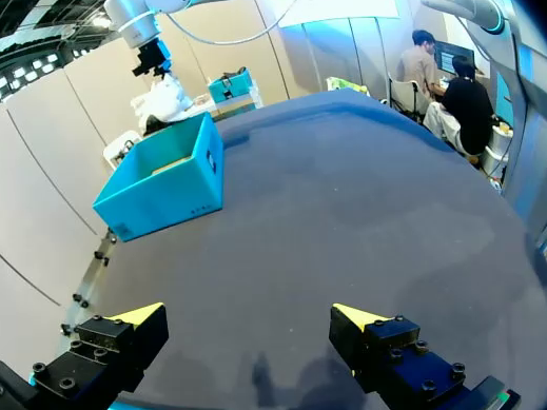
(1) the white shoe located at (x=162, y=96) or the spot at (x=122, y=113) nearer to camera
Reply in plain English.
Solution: Between the white shoe located at (x=162, y=96) and the spot at (x=122, y=113), the one more in the foreground is the white shoe located at (x=162, y=96).
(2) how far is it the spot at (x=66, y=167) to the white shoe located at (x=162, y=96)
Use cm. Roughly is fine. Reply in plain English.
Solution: Taking depth into account, the spot at (x=66, y=167) and the white shoe located at (x=162, y=96) are 193 centimeters apart.
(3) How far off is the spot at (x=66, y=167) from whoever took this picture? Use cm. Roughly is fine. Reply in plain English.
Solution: Relative to the camera, the spot at (x=66, y=167) sits at a depth of 139 centimeters.
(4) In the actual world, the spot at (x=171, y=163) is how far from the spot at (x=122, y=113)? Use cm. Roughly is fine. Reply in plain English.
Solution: The distance separating the spot at (x=171, y=163) and the spot at (x=122, y=113) is roughly 200 centimeters.
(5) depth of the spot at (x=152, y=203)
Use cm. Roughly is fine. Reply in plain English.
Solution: Along the camera's viewing axis, the spot at (x=152, y=203) is 44 centimeters out.
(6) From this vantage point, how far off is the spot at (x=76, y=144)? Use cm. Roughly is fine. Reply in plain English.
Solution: The distance between the camera and the spot at (x=76, y=144) comes out to 150 centimeters.
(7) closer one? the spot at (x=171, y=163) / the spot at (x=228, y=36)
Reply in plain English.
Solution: The nearer to the camera, of the spot at (x=171, y=163) and the spot at (x=228, y=36), is the spot at (x=171, y=163).
